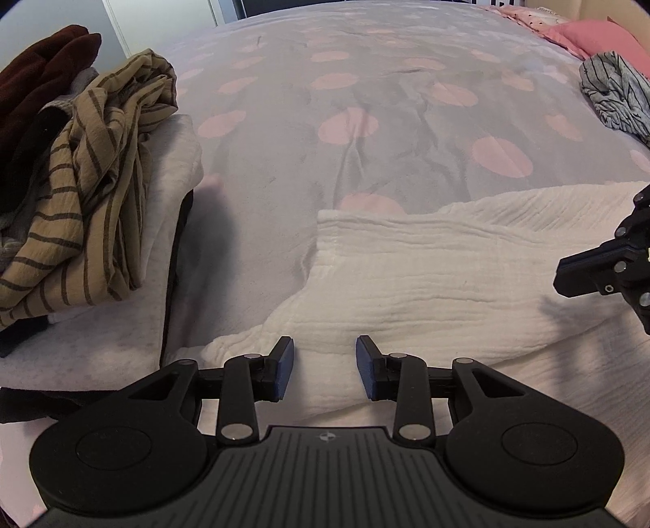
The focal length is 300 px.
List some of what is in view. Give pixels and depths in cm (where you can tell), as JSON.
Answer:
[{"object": "grey pink-dotted bedspread", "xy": [366, 122], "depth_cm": 32.2}, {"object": "white crinkled garment", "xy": [427, 276], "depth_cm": 19.7}, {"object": "grey striped garment", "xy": [618, 94]}, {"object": "pink pillow", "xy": [601, 41]}, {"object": "tan striped garment", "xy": [94, 195], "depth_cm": 10.0}]

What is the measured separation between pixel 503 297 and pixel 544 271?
4.8cm

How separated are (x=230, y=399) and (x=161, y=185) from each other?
129mm

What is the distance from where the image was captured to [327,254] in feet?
0.725

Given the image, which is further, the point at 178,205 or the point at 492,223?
the point at 492,223

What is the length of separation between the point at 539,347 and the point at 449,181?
0.166 meters

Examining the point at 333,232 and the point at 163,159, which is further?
the point at 333,232

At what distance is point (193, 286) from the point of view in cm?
23.0

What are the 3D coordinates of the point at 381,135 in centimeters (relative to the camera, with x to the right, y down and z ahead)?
(5.9, -14.9, 30.5)

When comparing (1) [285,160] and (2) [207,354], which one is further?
(1) [285,160]

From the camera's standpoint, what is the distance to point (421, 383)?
8.3 centimetres

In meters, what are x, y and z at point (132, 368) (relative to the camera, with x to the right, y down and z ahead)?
(-0.096, 0.048, 0.121)

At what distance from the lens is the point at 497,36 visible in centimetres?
56.0

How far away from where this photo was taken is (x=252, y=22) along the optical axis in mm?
866

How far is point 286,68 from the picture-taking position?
464mm

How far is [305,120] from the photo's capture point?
0.338 meters

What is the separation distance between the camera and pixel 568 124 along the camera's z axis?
30.7 centimetres

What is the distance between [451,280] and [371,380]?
0.389 ft
